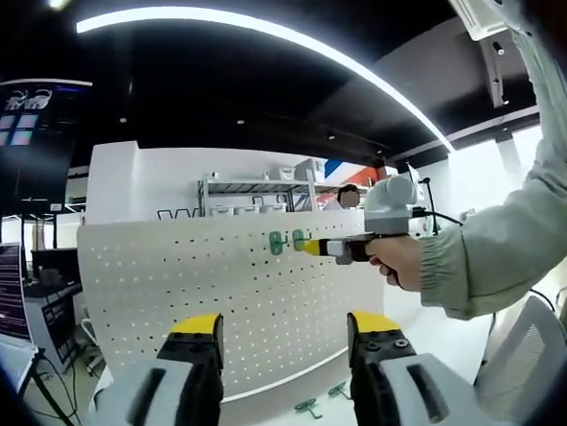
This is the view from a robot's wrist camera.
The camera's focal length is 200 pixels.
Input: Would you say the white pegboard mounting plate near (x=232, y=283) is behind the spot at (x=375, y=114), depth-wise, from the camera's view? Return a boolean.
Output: False
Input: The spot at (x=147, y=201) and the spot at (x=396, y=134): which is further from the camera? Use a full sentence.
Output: Measured from the camera, the farther of the spot at (x=147, y=201) and the spot at (x=396, y=134) is the spot at (x=396, y=134).
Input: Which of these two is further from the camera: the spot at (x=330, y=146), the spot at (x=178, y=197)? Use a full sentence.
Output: Of the spot at (x=330, y=146) and the spot at (x=178, y=197), the one farther from the camera is the spot at (x=330, y=146).
